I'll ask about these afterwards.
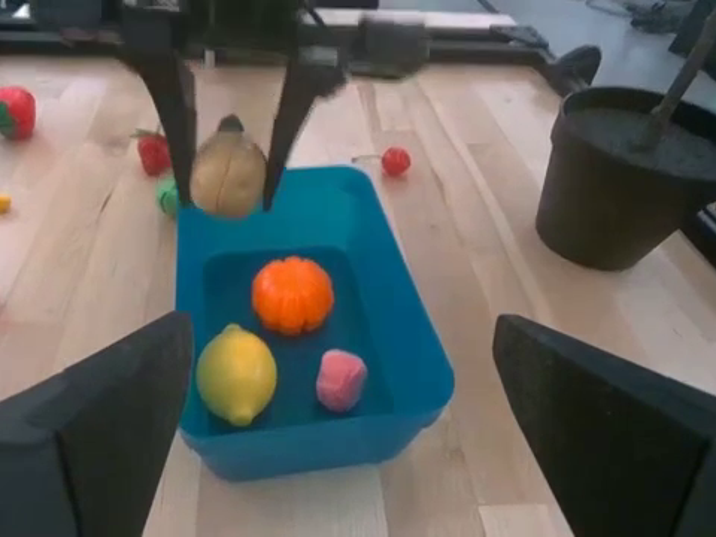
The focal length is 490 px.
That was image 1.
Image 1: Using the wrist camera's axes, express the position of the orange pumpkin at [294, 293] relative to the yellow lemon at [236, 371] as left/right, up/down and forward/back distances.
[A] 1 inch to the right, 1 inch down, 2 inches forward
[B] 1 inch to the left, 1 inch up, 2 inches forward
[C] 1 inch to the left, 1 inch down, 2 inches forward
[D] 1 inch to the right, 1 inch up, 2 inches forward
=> [D]
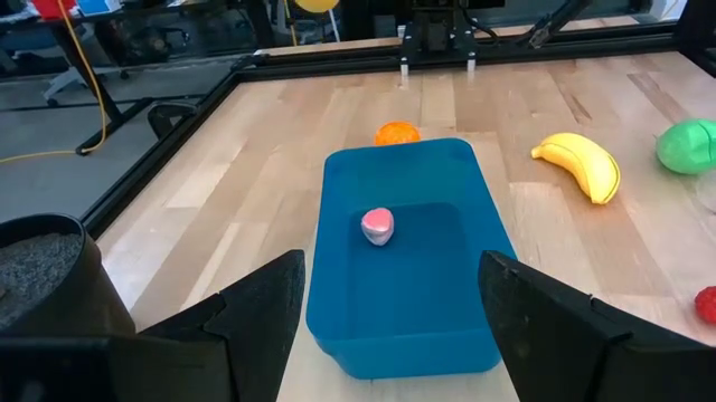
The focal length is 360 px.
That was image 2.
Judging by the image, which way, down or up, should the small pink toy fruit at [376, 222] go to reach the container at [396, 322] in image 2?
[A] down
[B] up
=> [A]
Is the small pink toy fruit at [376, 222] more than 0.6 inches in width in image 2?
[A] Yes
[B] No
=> [A]
